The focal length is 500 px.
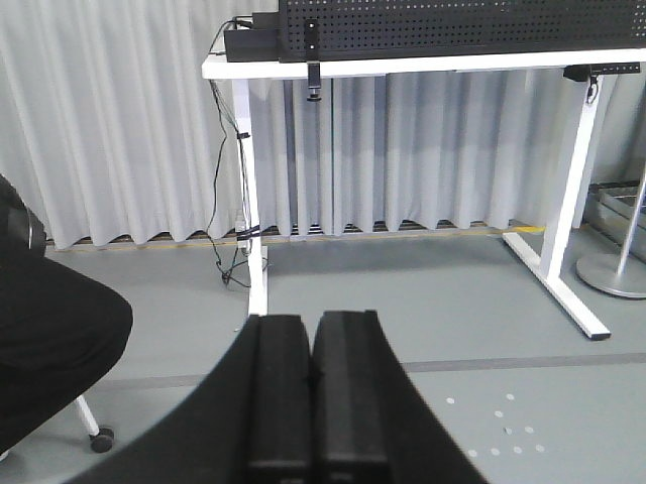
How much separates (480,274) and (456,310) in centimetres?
26.5

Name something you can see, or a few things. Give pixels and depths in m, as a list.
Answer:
- dark seat (49, 342): 0.816 m

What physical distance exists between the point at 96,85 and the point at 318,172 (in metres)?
0.903

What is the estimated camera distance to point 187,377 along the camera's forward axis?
142.2 centimetres

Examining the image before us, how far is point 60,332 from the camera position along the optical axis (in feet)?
2.728

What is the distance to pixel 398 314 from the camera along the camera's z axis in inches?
65.85

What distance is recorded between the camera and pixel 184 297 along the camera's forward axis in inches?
70.18

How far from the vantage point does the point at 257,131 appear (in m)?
1.966

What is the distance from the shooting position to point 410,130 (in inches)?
79.00

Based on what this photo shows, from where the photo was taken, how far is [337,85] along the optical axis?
1.837m

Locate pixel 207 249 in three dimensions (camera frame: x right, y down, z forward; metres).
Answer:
(-0.439, 0.123, 2.100)

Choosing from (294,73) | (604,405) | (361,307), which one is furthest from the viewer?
(361,307)

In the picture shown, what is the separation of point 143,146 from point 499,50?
1381 mm

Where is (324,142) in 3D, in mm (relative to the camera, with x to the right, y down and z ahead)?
(50, -307, 1963)

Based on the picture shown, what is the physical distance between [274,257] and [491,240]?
0.920 meters

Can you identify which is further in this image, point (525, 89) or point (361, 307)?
point (525, 89)

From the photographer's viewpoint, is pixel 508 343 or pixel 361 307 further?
pixel 361 307

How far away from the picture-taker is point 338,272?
6.283 feet
